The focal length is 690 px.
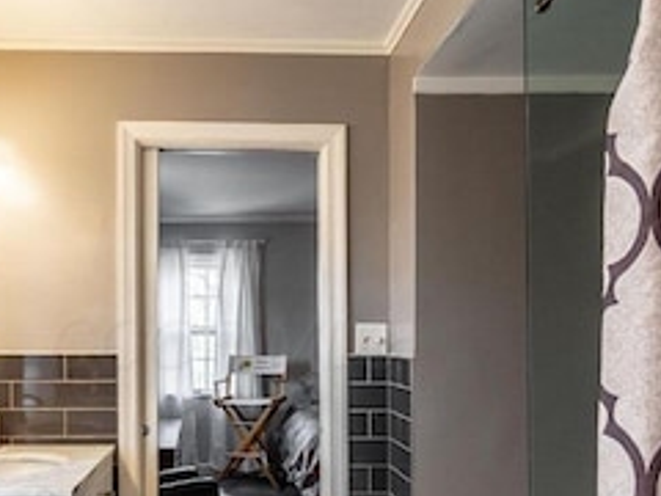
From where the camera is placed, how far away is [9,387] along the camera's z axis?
237 cm

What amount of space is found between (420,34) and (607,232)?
4.55 feet

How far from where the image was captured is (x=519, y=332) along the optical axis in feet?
7.84

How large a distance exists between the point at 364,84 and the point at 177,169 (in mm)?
2218

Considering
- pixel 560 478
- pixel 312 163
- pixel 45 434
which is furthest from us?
pixel 312 163

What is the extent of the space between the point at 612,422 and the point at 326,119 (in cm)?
181

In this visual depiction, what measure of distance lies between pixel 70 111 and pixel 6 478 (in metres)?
1.41

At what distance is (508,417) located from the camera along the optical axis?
235 cm

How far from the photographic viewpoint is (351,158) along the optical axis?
2.72 meters

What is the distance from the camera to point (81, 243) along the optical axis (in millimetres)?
2491

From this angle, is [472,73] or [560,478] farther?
[472,73]

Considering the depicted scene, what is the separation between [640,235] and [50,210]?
6.61 ft

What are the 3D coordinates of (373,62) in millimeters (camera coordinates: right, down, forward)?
(127, -677, 2788)

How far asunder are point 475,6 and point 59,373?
1.78 metres

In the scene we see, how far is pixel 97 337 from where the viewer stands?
2456 mm

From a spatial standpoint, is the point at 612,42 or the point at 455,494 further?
the point at 455,494

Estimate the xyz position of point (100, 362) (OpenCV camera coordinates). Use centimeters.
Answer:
(-86, 43, 244)

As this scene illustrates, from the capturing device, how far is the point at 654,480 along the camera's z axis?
1064 mm

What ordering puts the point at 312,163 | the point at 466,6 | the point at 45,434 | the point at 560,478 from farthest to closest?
1. the point at 312,163
2. the point at 45,434
3. the point at 466,6
4. the point at 560,478

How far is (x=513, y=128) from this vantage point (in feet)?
8.21

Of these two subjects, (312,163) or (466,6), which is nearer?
(466,6)

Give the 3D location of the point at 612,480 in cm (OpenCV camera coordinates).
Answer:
(43, 37, 112)

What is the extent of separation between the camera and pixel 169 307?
6106 mm
